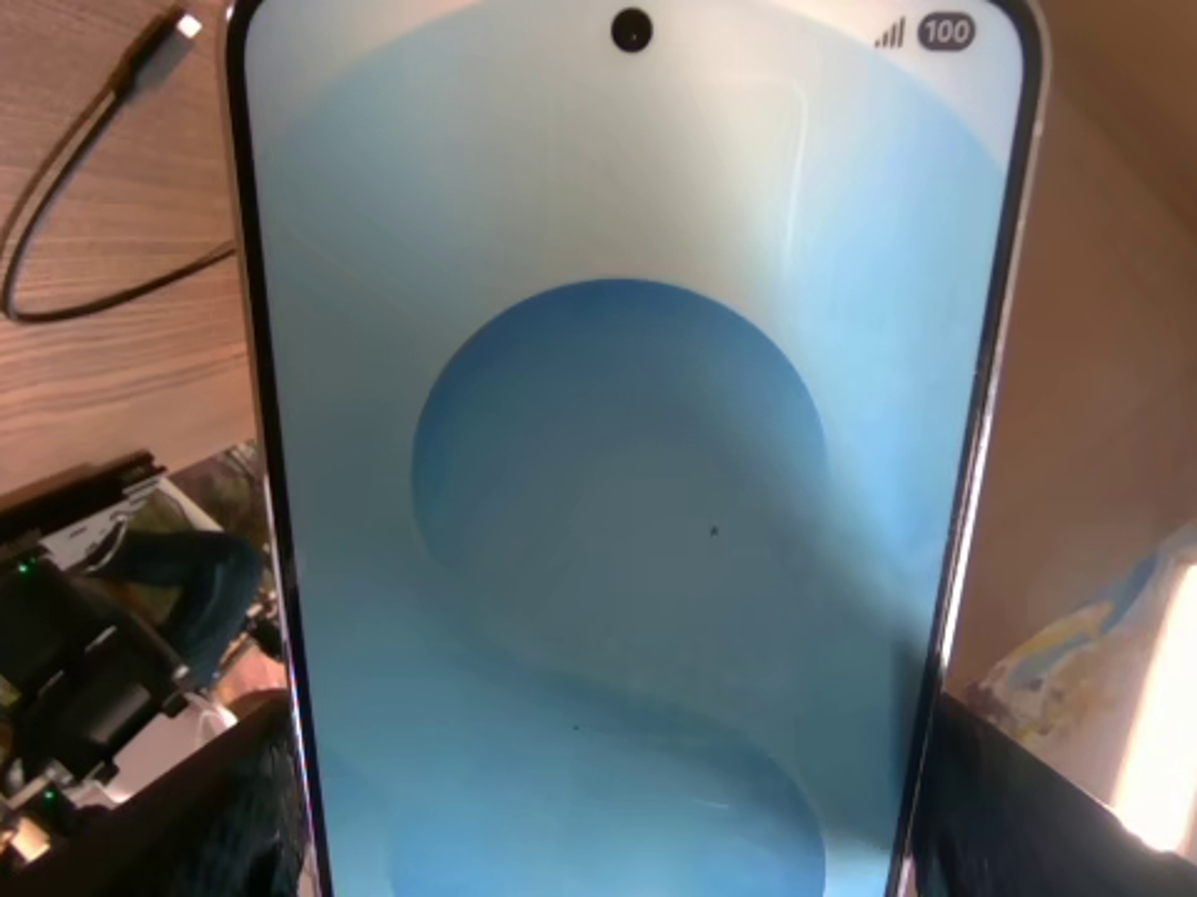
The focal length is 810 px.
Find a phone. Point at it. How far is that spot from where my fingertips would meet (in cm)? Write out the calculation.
Where the fingertips would meet: pixel (601, 737), depth ≈ 9.5 cm
Phone: pixel (627, 223), depth ≈ 7.4 cm
Ahead = object depth - fingertip depth = 7.4 - 9.5 = -2.1 cm
Right of the fingertips ≈ 0.3 cm
Down from the fingertips ≈ -5.5 cm
Straight-line distance = √(ahead² + right² + down²) = √((-2.1)² + 0.3² + (-5.5)²) = 5.9 cm
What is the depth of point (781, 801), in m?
0.093
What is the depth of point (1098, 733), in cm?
249.8
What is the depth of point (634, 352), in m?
0.078
